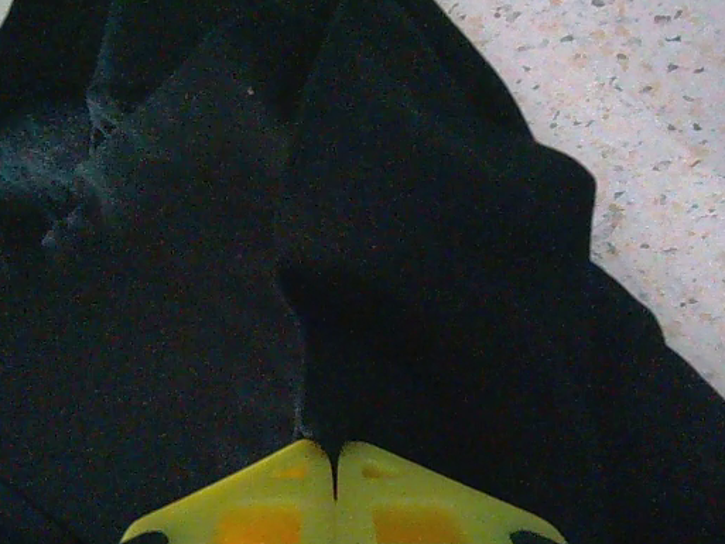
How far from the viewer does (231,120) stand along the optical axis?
14.1cm

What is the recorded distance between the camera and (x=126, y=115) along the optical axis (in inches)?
6.10

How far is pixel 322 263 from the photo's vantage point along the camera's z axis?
11.8cm

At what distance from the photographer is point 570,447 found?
0.128 m

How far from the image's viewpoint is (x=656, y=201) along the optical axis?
146mm

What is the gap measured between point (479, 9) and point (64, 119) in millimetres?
131

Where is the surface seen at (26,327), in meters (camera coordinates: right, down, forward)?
(-0.122, 0.020, 0.192)

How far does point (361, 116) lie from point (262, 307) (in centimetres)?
6.8

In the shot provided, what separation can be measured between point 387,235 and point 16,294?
5.92 inches

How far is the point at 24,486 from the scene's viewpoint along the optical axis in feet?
0.648

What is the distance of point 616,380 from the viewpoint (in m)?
0.137

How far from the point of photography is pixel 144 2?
0.148 metres

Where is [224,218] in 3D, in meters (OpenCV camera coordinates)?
(-0.040, -0.015, 0.157)

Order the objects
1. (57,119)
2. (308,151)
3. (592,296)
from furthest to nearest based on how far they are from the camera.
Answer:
(57,119) → (592,296) → (308,151)

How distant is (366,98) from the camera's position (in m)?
0.124

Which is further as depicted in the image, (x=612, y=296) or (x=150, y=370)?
(x=150, y=370)

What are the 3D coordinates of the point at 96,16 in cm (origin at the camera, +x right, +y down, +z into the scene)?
(-8.7, -8.4, 17.4)

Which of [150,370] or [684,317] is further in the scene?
[150,370]

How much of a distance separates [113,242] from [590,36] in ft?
0.502

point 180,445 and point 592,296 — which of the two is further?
point 180,445

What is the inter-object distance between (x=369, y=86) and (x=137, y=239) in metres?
0.091

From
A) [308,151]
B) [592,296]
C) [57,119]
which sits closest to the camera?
[308,151]

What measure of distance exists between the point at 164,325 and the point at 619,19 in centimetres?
15.8
